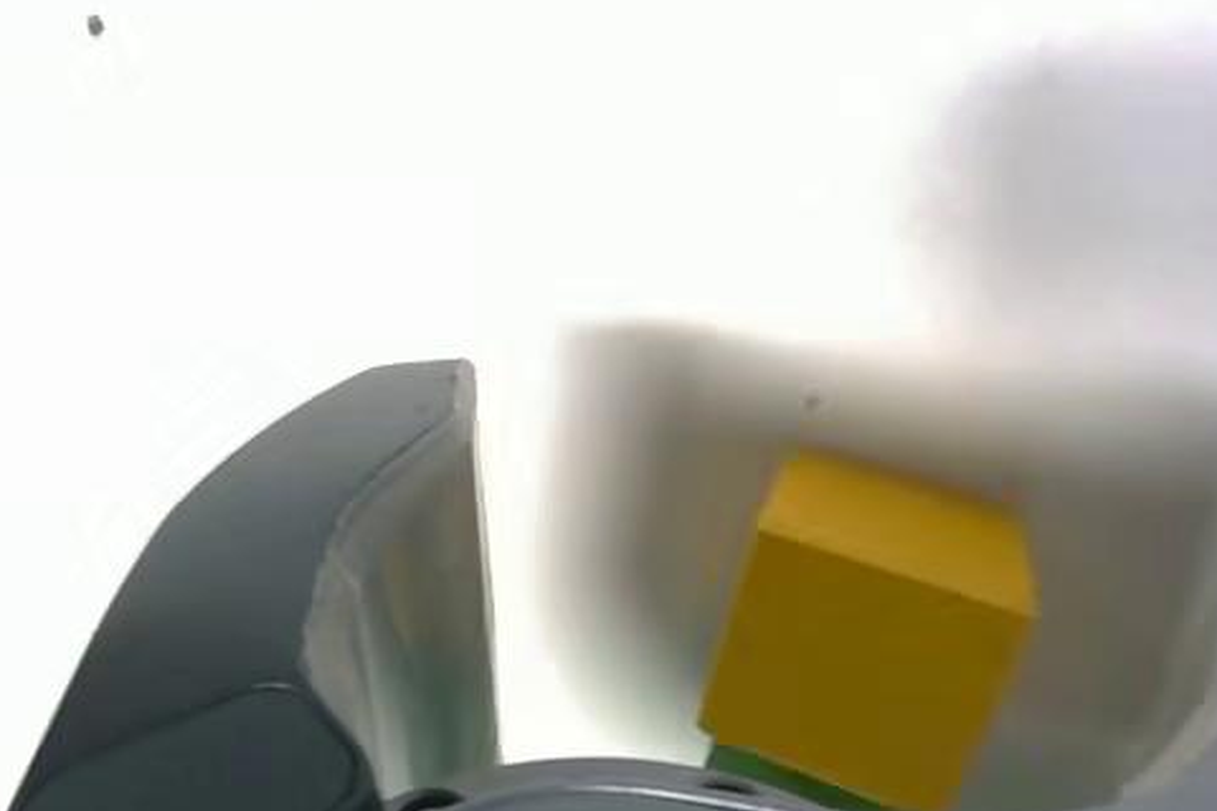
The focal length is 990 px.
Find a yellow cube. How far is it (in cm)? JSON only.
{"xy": [875, 627], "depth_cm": 15.1}
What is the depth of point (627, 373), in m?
0.20
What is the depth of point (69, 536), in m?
0.28
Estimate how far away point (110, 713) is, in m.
0.07
